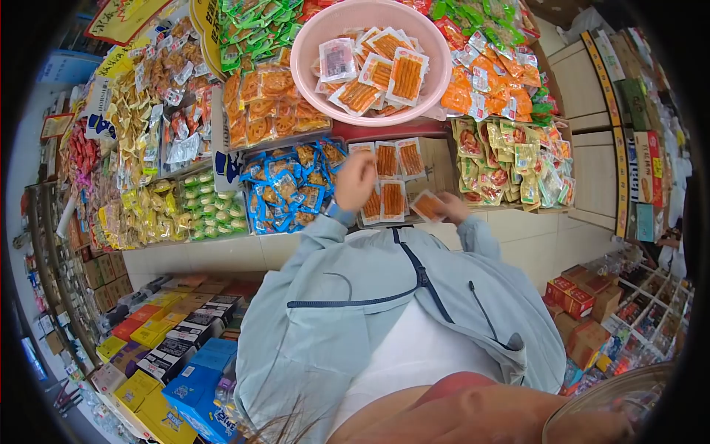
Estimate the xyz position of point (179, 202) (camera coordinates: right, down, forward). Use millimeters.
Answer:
(-616, -87, 637)

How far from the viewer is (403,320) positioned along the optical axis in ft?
0.701

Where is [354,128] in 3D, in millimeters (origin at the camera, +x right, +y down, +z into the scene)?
(6, -276, 601)

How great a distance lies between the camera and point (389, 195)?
0.638 metres

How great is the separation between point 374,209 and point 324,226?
26.3 cm

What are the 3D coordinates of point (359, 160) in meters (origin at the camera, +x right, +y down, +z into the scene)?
(0.012, -0.124, 0.414)

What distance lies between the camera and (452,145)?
1.906ft

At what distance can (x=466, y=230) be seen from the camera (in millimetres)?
479

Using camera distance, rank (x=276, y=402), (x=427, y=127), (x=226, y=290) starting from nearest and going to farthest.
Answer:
(x=276, y=402), (x=427, y=127), (x=226, y=290)

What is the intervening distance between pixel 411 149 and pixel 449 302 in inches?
19.47

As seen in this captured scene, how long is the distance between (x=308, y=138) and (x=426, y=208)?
37.1 centimetres

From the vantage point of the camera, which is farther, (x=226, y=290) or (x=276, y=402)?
(x=226, y=290)

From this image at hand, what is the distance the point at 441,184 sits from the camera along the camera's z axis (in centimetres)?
64.1

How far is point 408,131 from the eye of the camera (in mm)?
593

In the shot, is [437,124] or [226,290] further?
[226,290]

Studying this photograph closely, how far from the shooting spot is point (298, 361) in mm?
179

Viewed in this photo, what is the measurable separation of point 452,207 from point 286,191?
0.419 m

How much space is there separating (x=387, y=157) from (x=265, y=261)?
129.9 centimetres

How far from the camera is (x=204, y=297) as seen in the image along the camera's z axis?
1.263m

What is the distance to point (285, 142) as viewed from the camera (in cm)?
57.6

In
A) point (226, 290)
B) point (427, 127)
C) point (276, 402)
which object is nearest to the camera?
point (276, 402)

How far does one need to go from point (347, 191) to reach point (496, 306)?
305 millimetres

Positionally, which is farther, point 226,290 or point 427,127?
point 226,290
